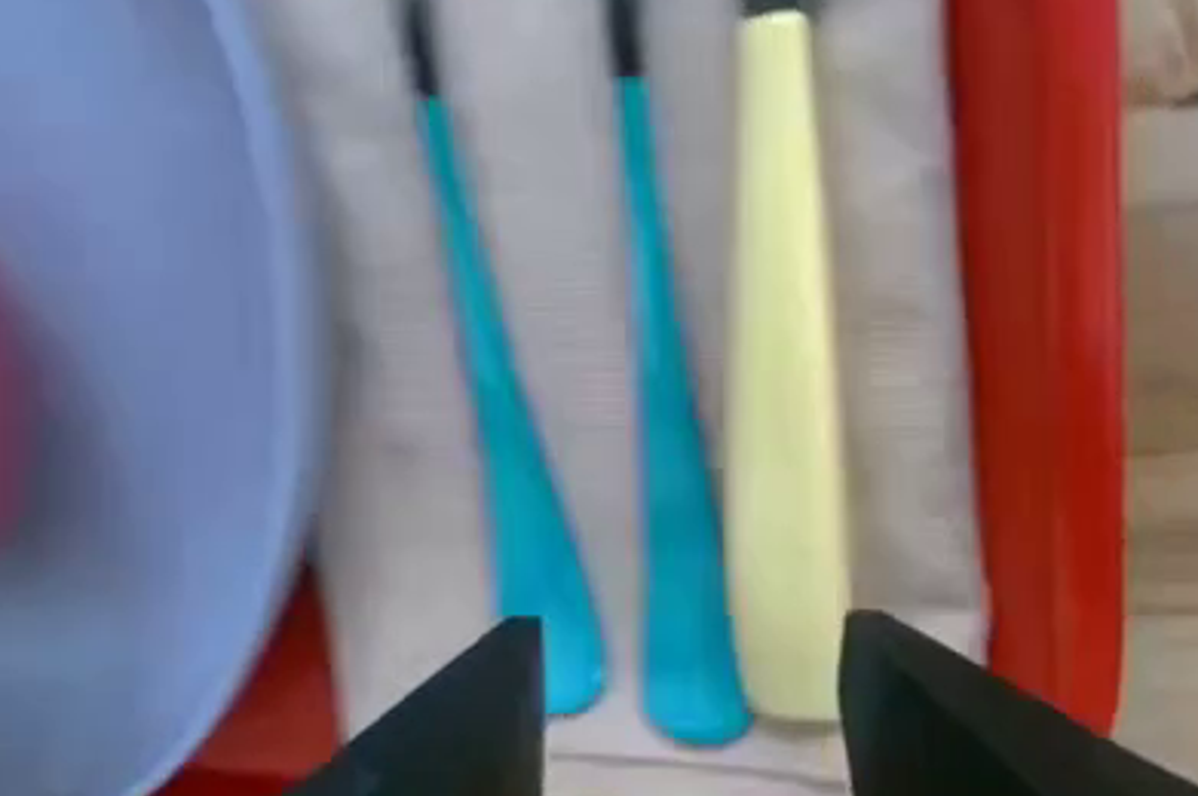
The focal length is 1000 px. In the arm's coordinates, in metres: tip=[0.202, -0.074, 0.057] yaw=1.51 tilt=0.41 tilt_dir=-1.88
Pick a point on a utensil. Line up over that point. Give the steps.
Utensil: at (782, 393)
Where the gripper would land: (801, 517)
Error right in the picture ≈ -0.004 m
Error up in the picture ≈ 0.021 m
Picture right, in the arm's axes = (cos(yaw), sin(yaw)) = (cos(1.51), sin(1.51)) = (0.061, 0.998)
Picture up, in the arm's axes = (-sin(yaw), cos(yaw)) = (-0.998, 0.061)
Move = error right × picture right + error up × picture up = -0.004 × (0.061, 0.998) + 0.021 × (-0.998, 0.061) = (-0.021, -0.003) m
Goal = tip + move = (0.202, -0.074) + (-0.021, -0.003) = (0.181, -0.077) m
Distance to move = √((-0.021)² + (-0.003)²) = 0.021 m
Lined up before moving (within 0.02 m)? 0.021 ≥ 0.02, so no
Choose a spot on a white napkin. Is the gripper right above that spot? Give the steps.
White napkin: at (525, 65)
Where the gripper would land: (801, 517)
Error right in the picture ≈ -0.049 m
Error up in the picture ≈ 0.071 m
Picture right, in the arm's axes = (cos(yaw), sin(yaw)) = (cos(1.51), sin(1.51)) = (0.061, 0.998)
Picture up, in the arm's axes = (-sin(yaw), cos(yaw)) = (-0.998, 0.061)
Move = error right × picture right + error up × picture up = -0.049 × (0.061, 0.998) + 0.071 × (-0.998, 0.061) = (-0.074, -0.045) m
Goal = tip + move = (0.202, -0.074) + (-0.074, -0.045) = (0.128, -0.119) m
Distance to move = √((-0.074)² + (-0.045)²) = 0.087 m
Lined up (within 0.02 m)? 0.087 ≥ 0.02, so no
